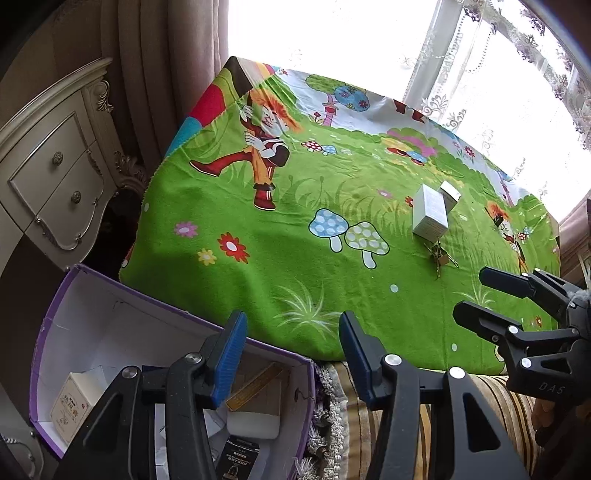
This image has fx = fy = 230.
nearer the camera? the surface at column 215, row 143 or the surface at column 371, row 128
a) the surface at column 371, row 128 b) the surface at column 215, row 143
-> b
Could you estimate how far the box seen at column 111, row 325 is from the camera?
a) 30.7 in b) 10.0 in c) 17.5 in d) 53.7 in
-> b
Find the distance between the surface at column 102, row 232 and the camera.
a) 18.9 in b) 30.1 in
-> b
